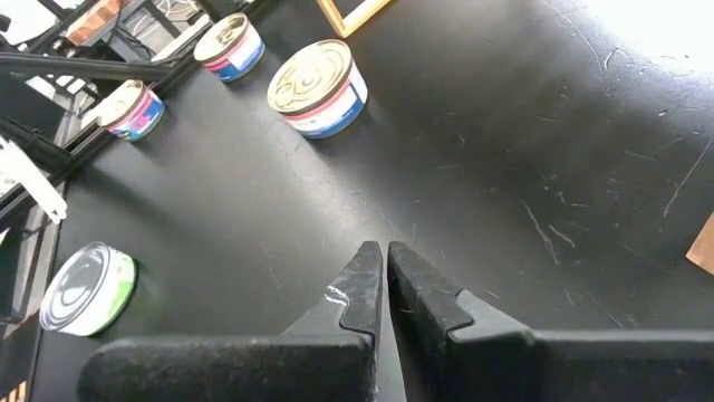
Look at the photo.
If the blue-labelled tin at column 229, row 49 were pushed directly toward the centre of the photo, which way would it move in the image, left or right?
Right.
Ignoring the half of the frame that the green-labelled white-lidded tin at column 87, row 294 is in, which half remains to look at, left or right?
Right.
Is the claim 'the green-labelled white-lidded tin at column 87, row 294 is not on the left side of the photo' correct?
No.
